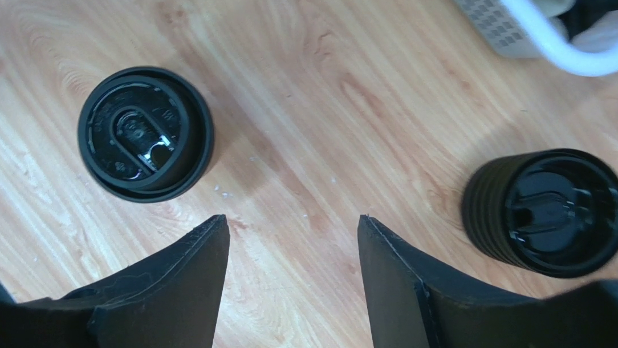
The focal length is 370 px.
Prompt: What is the distance between the camera and the lid seen at (145, 133)? Give it in centimetres. Use a full sentence.
Response: The camera sees the lid seen at (145, 133) at a depth of 22.4 cm.

Prompt: From the camera, how far is the surface at (601, 217)? Give it in centimetres. Use a full sentence.
Response: From where the picture was taken, the surface at (601, 217) is about 26.8 cm away.

Prompt: Find the depth of the surface at (429, 63). Give it in centimetres. Use a full sentence.
Response: The z-distance from the camera to the surface at (429, 63) is 33.5 cm.

Prompt: Tell me how far it is between the lid seen at (145, 133) and the surface at (438, 189). Give it in centimetres. Use a full sentence.
Response: Measured point to point, the lid seen at (145, 133) and the surface at (438, 189) are 24.7 cm apart.

Prompt: Where along the depth axis is the surface at (438, 189), counting from the camera? Give it in centimetres. Use a full sentence.
Response: The surface at (438, 189) is at a depth of 33.5 cm.

Prompt: Depth of the surface at (366, 247) from the viewer? Give it in centimetres. Use a full sentence.
Response: From the viewpoint of this photo, the surface at (366, 247) is 13.1 cm away.

